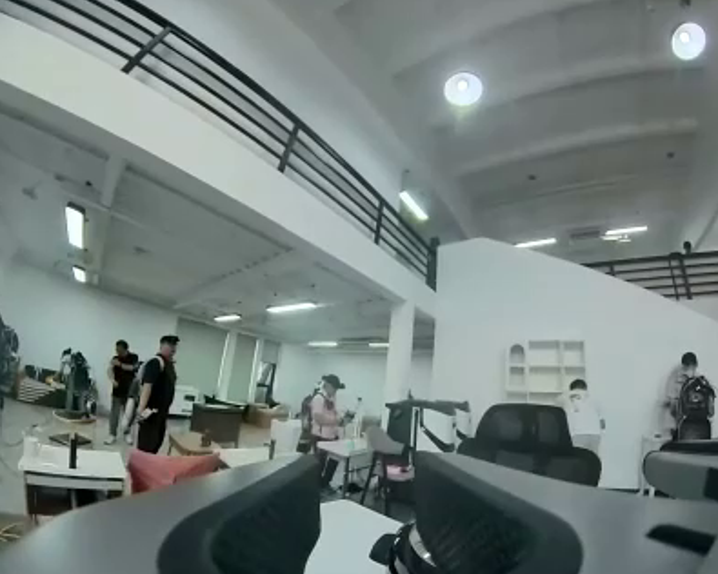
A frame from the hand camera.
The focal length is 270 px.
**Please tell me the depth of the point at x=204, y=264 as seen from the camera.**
about 411cm

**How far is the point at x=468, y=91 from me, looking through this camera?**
about 388cm

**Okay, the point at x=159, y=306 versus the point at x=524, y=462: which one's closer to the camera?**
the point at x=524, y=462

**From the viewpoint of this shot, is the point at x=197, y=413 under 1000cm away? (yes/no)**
yes

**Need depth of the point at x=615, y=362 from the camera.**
about 283cm

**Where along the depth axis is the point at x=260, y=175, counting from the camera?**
about 252cm

